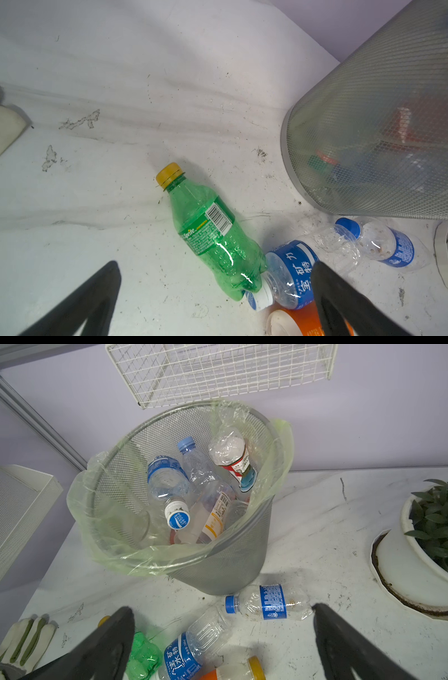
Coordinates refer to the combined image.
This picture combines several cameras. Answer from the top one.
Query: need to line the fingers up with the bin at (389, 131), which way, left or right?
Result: Right
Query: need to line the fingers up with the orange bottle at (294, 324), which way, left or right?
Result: Right
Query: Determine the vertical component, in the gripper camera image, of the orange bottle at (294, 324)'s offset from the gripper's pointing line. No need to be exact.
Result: Down by 15 centimetres
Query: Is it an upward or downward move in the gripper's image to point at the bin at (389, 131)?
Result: Up
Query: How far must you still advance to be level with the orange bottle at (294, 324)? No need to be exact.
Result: 5 centimetres
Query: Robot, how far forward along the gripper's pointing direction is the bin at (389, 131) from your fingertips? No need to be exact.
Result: 11 centimetres
